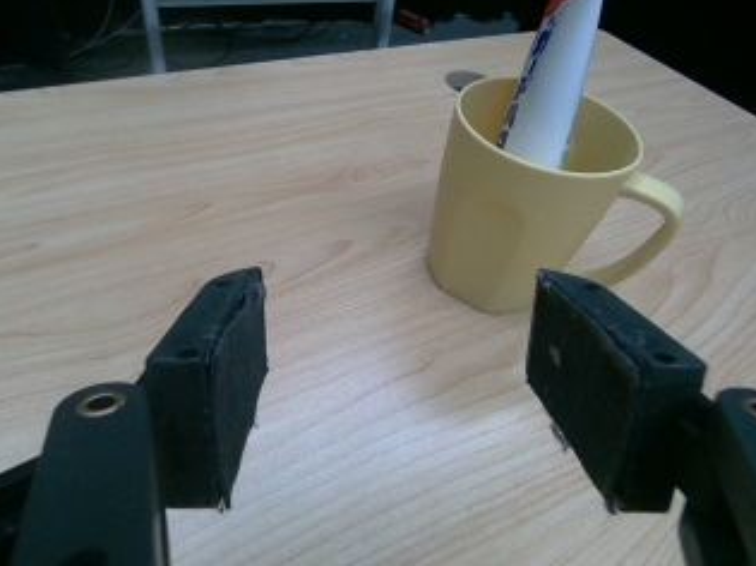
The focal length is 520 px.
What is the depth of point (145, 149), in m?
0.357
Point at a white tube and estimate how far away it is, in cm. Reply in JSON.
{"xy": [550, 85], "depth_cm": 23.3}
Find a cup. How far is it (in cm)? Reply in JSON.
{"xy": [519, 212], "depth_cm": 23.2}
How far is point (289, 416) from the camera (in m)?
0.236
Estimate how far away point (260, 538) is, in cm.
20.1
